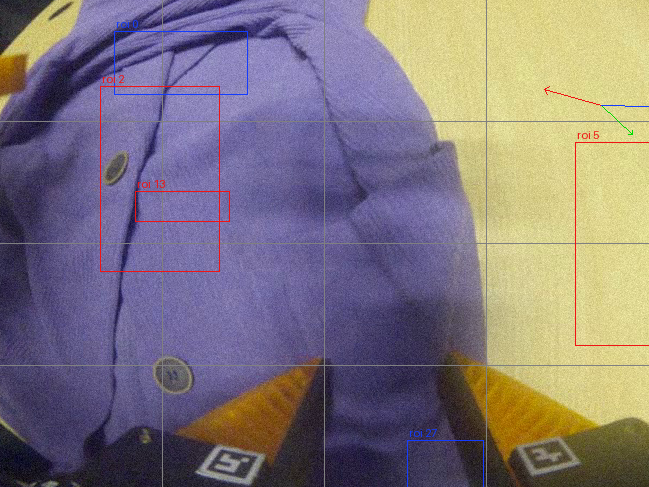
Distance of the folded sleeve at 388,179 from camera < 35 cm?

yes

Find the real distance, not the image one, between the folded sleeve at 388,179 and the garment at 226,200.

7.8 cm

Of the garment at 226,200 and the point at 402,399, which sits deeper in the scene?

The garment at 226,200 is further.

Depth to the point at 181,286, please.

The camera is 15.6 cm from the point at 181,286.

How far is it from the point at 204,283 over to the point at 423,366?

~10.4 cm

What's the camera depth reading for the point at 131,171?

Around 17.4 cm.

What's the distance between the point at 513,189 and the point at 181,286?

I get 16.7 cm.

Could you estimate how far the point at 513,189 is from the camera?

14.7 cm.

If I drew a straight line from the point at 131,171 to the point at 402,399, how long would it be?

About 19.0 cm, straight-line.

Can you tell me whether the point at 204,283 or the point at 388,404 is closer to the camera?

The point at 388,404 is closer to the camera.

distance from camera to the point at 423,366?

Roughly 12.7 cm.

